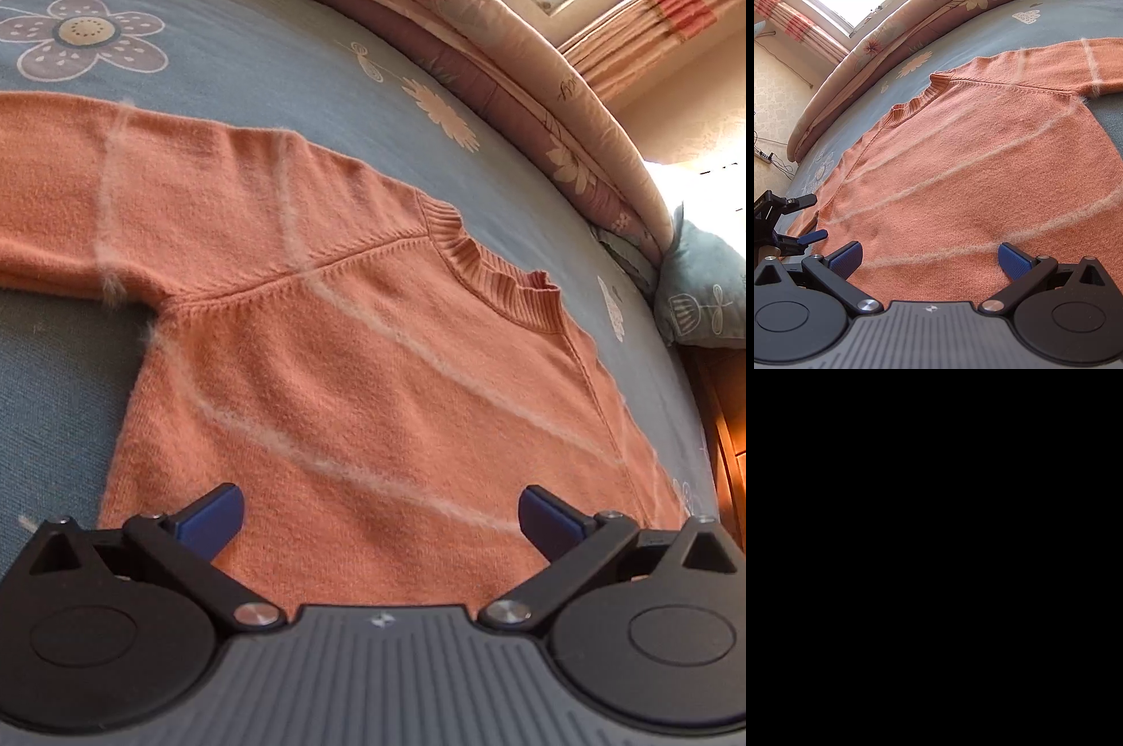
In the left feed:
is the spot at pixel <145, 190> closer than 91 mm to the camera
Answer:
nope
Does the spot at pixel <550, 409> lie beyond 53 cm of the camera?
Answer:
nope
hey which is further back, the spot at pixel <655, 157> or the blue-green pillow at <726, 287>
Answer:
the spot at pixel <655, 157>
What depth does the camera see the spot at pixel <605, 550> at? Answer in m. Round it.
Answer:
0.07 m
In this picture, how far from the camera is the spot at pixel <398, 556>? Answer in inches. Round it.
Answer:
7 in
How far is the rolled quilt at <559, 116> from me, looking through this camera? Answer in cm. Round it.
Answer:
67 cm
